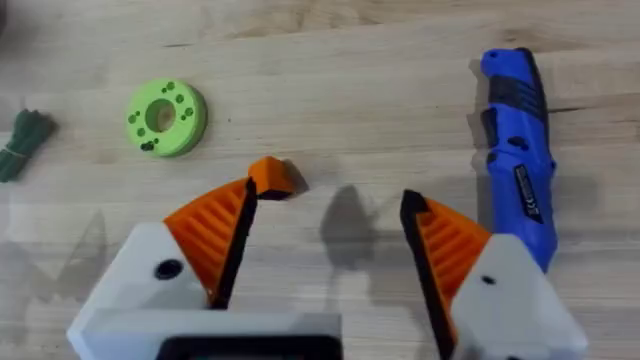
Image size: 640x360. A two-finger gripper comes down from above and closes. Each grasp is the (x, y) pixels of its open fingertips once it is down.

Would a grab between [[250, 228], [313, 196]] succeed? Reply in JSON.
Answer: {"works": false, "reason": "misses"}

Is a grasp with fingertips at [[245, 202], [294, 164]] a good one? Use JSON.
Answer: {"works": true}

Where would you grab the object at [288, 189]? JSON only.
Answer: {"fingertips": [[256, 142], [287, 210]]}

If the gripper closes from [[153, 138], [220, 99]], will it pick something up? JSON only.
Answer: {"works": false, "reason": "finger_hits_object"}

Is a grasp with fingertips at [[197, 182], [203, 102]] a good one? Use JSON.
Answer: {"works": false, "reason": "finger_hits_object"}

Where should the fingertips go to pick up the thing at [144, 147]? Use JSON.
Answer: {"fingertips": [[184, 159], [188, 80]]}

